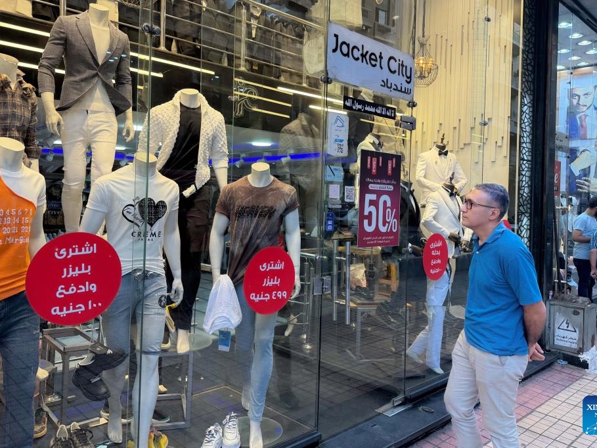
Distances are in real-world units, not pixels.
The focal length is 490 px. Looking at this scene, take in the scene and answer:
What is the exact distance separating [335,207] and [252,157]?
0.82 metres

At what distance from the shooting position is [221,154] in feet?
8.16

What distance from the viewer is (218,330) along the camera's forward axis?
247cm

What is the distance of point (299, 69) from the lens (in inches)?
119

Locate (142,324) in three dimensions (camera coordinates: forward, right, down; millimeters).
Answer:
(2143, -685, 442)

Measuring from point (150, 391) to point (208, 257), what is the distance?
0.68 meters

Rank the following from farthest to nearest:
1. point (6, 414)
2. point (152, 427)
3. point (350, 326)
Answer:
1. point (350, 326)
2. point (152, 427)
3. point (6, 414)

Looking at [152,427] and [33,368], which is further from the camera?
[152,427]

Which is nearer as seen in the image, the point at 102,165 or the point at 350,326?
the point at 102,165

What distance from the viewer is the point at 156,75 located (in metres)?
2.20

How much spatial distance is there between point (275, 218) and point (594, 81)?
702 centimetres

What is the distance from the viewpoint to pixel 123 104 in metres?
2.13

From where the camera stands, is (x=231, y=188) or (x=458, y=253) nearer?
(x=231, y=188)

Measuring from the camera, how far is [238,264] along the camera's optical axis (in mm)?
2547

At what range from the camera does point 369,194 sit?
11.2ft

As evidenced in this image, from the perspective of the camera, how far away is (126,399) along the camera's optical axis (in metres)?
2.14

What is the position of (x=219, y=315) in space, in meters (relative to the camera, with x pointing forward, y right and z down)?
(2.44, -0.40, 0.46)

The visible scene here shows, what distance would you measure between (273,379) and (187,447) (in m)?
0.59

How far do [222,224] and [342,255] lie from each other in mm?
1176

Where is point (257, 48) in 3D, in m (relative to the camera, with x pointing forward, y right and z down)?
(2.88, -0.24, -1.04)

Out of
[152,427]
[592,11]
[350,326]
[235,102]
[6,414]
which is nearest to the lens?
[6,414]

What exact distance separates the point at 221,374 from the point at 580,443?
7.72ft

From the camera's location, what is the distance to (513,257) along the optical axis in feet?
7.37
